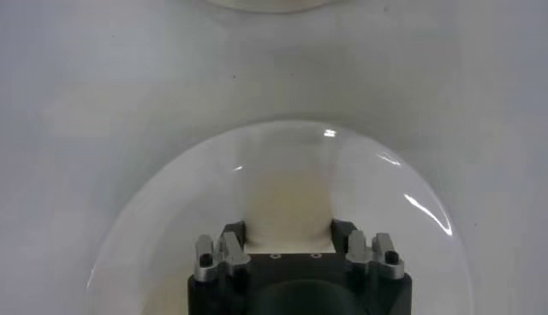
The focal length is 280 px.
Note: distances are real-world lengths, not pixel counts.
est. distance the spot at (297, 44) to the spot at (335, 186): 5.2 in
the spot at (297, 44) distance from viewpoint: 10.0 in
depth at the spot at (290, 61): 10.0 in
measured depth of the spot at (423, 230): 9.8 in
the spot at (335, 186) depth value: 9.5 in
